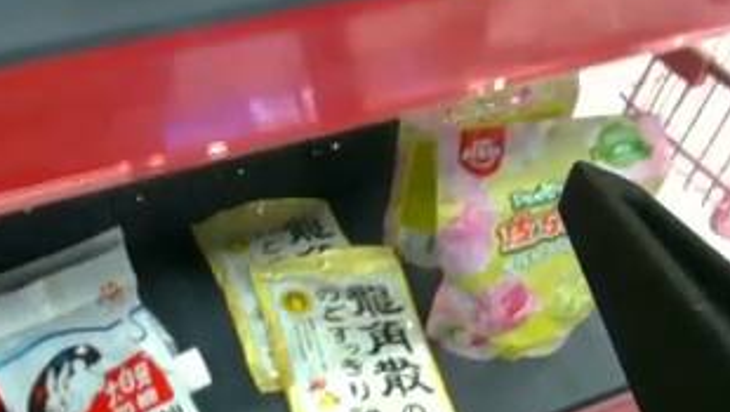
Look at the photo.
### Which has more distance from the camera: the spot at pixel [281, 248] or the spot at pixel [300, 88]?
The spot at pixel [281, 248] is further away.

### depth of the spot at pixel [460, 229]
23.1 in, roughly.

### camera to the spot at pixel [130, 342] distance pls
Looks like 22.3 in.

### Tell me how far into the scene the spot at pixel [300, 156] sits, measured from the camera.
Roughly 28.8 in from the viewpoint.

